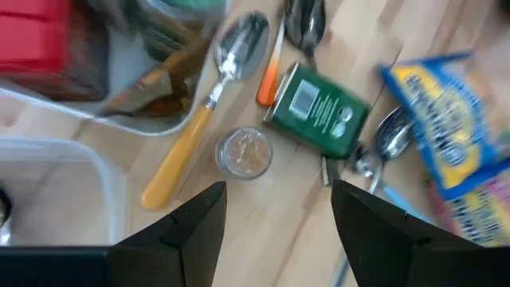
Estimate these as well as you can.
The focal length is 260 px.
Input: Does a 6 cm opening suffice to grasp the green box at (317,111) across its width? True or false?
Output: false
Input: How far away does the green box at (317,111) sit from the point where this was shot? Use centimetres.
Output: 22.6 cm
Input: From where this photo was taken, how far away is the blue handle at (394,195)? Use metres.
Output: 0.271 m
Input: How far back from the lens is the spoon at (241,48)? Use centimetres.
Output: 22.3 cm
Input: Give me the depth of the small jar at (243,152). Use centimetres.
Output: 17.9 cm
